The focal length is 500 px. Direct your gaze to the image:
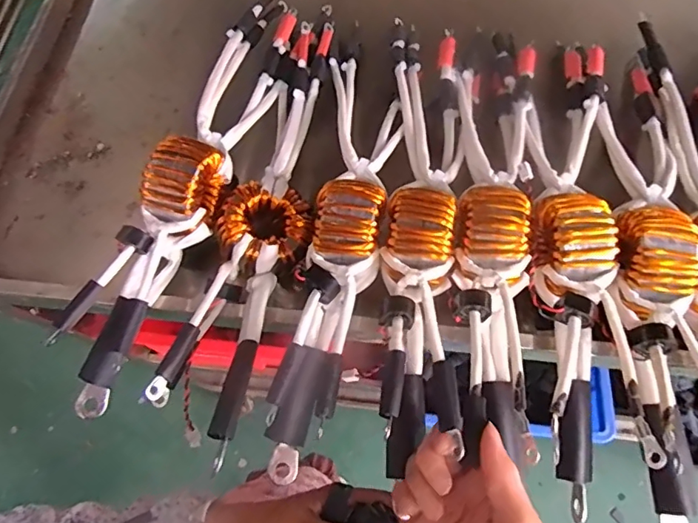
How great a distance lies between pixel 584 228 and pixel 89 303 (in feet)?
1.20

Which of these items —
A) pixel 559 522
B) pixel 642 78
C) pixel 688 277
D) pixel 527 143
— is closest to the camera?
pixel 688 277

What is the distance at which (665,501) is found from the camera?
32.3 cm

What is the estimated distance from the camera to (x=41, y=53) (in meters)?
0.54

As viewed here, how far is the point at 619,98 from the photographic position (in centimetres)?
51.3

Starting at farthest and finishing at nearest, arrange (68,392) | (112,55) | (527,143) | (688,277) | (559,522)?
(68,392) → (559,522) → (112,55) → (527,143) → (688,277)

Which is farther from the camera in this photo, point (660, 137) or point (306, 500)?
point (660, 137)

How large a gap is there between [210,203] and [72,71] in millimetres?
257

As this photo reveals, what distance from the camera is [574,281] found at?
35.6cm

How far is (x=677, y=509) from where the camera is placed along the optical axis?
32.1cm

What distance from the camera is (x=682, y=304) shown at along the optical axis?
1.152 ft

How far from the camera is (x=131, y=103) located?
1.716 feet

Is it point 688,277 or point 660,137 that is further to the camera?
point 660,137

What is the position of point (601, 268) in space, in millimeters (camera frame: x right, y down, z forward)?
(181, 5, 356)

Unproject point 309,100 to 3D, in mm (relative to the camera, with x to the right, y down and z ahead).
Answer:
(-37, -151, 466)

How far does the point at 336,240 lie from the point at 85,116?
0.34m

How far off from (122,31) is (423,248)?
44.1cm

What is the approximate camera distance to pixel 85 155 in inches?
19.76

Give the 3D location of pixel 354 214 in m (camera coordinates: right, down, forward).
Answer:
(0.004, -0.035, 0.367)

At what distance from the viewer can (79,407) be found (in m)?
0.39

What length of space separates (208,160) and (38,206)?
20.5cm

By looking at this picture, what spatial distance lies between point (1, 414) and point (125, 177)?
45.48 inches

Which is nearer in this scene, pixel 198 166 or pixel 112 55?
pixel 198 166
